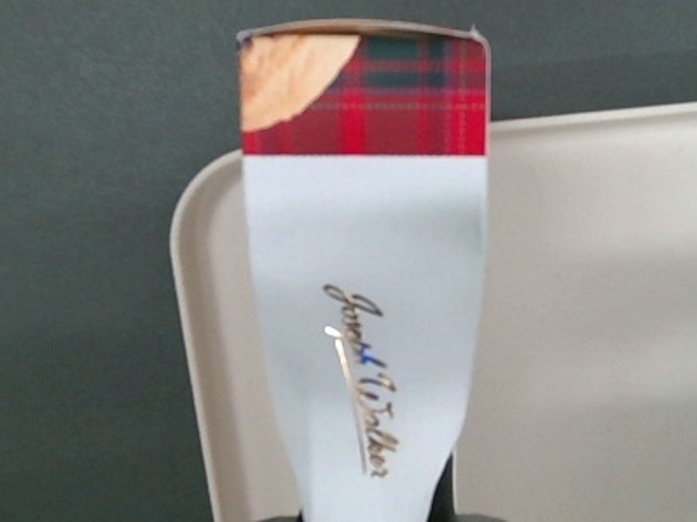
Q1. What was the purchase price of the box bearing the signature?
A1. The photo does not show its price.

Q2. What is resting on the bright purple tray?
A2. The tray is beige, not purple; a box is above it.

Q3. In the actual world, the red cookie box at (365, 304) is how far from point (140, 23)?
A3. 17.7 centimeters

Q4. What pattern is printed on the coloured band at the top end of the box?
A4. The band bears a tartan pattern in red with dark lines and squares.

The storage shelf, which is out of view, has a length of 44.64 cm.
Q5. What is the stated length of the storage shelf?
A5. The stated length of the storage shelf is 44.64 cm.

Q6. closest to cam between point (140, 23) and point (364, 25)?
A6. Point (364, 25)

